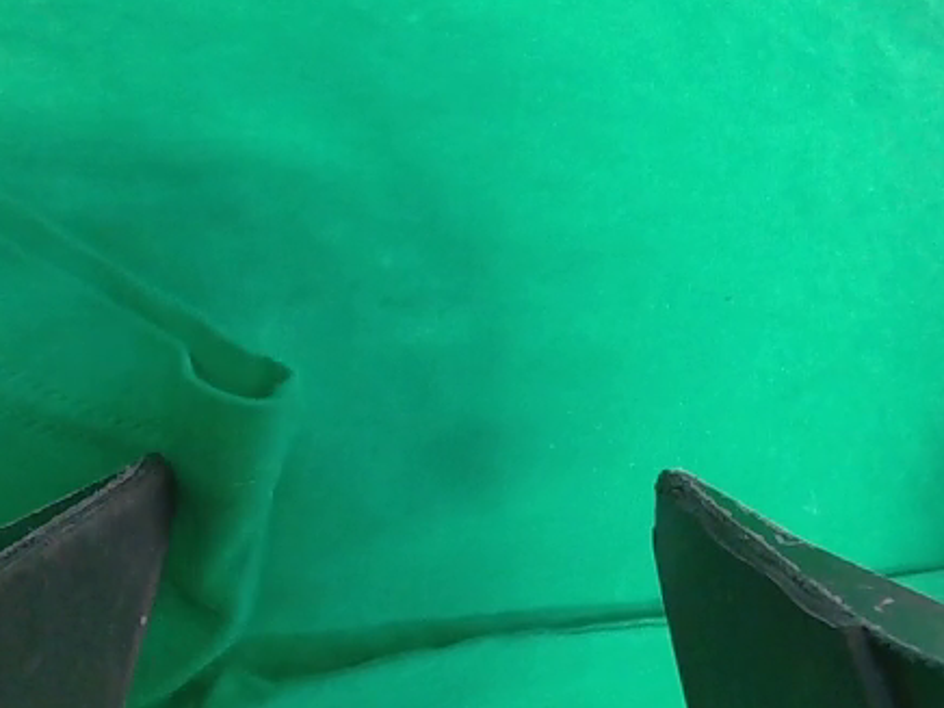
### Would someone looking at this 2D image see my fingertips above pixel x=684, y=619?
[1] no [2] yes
[2] yes

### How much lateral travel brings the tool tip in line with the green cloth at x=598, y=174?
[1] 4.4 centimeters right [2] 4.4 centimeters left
[1] 4.4 centimeters right

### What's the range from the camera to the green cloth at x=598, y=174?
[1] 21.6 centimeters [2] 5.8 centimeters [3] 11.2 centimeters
[1] 21.6 centimeters

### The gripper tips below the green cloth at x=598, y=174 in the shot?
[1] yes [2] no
[1] yes

